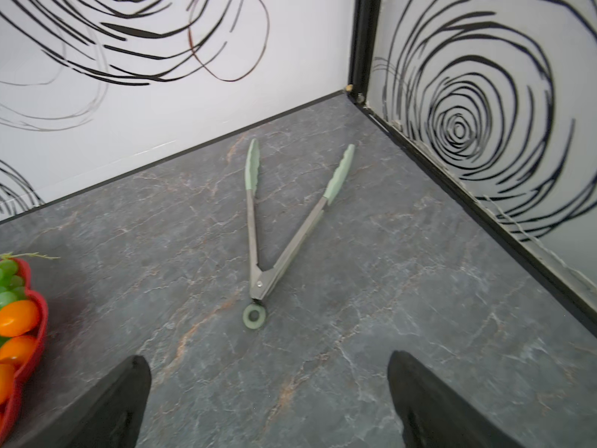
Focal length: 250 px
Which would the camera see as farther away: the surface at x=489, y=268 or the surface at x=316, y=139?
The surface at x=316, y=139
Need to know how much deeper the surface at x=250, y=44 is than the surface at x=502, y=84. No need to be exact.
9 cm
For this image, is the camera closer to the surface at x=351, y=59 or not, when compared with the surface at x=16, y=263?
No
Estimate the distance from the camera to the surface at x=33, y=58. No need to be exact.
29 cm
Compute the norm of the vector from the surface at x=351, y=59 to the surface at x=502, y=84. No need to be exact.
25 cm
